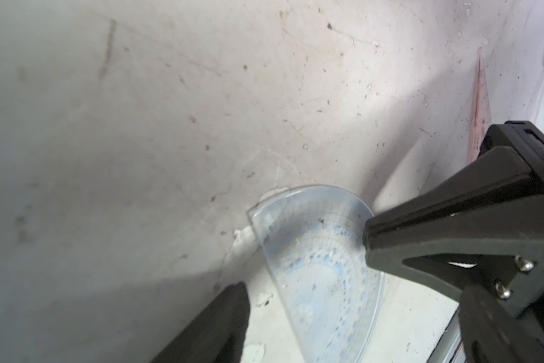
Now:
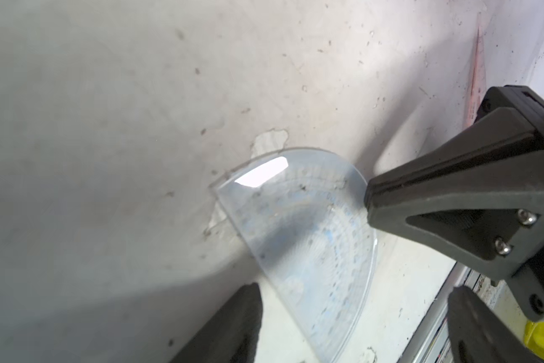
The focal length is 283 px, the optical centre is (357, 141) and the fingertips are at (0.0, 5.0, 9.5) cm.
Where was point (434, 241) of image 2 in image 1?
[433, 282]
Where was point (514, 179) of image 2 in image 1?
[507, 227]
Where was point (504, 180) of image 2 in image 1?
[496, 227]
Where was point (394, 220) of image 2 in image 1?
[390, 261]
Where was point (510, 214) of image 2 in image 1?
[507, 259]
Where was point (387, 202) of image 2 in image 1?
[382, 244]
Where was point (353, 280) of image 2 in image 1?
[359, 317]
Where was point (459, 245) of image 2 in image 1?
[459, 286]
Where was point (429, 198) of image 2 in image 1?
[423, 242]
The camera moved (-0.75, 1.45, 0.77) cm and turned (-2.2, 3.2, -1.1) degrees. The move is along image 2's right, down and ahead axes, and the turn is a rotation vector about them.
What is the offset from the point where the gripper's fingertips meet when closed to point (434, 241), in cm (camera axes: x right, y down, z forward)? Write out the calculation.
Same point in image 1: (433, 282)
Lens distortion: small, but non-square pixels can throw off triangulation
Depth ≈ 13.6 cm
Right of the camera ≈ 3.7 cm
Down from the camera ≈ 4.5 cm
Offset = (right, down, depth) - fingertips = (3.7, 4.5, 13.6) - (0.0, 5.0, 9.5) = (3.7, -0.5, 4.1) cm
Is that point where the fingertips would close? no
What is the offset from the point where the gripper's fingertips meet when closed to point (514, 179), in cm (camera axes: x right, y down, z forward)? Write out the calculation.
Same point in image 1: (507, 227)
Lens distortion: small, but non-square pixels can throw off triangulation
Depth ≈ 11.4 cm
Right of the camera = (x - centre x) × depth / focal length = (514 - 357) × 11.4 / 283 = 6.3 cm
Down from the camera = (y - centre y) × depth / focal length = (179 - 141) × 11.4 / 283 = 1.5 cm
Offset = (right, down, depth) - fingertips = (6.3, 1.5, 11.4) - (0.0, 5.0, 9.5) = (6.3, -3.5, 1.9) cm
Is that point where the fingertips would close? no
